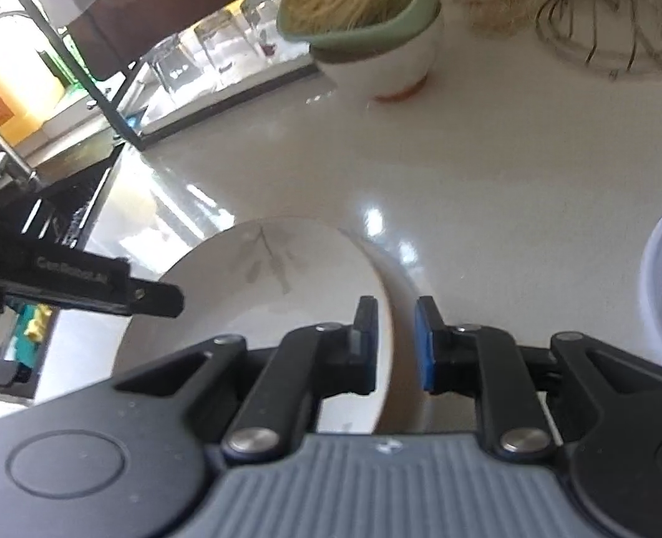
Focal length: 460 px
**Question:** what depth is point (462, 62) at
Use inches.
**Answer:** 14.6 in.

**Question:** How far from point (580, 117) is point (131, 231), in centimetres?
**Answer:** My estimate is 43.4 cm.

